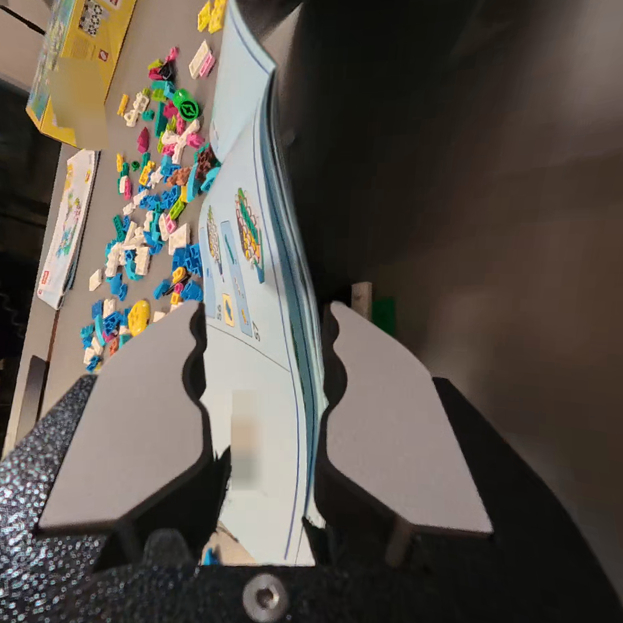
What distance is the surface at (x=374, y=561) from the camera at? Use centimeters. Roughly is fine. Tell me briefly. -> Looking through the camera, the surface at (x=374, y=561) is about 6 centimeters away.
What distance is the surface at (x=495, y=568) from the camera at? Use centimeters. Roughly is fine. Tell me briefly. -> Looking through the camera, the surface at (x=495, y=568) is about 6 centimeters away.
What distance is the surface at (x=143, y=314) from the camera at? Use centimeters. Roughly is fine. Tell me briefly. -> Looking through the camera, the surface at (x=143, y=314) is about 30 centimeters away.
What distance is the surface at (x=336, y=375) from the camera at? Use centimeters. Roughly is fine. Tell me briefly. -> Looking through the camera, the surface at (x=336, y=375) is about 10 centimeters away.
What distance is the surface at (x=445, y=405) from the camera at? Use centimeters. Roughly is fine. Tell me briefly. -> Looking through the camera, the surface at (x=445, y=405) is about 9 centimeters away.
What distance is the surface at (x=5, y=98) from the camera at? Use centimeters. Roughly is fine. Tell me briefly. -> Looking through the camera, the surface at (x=5, y=98) is about 314 centimeters away.
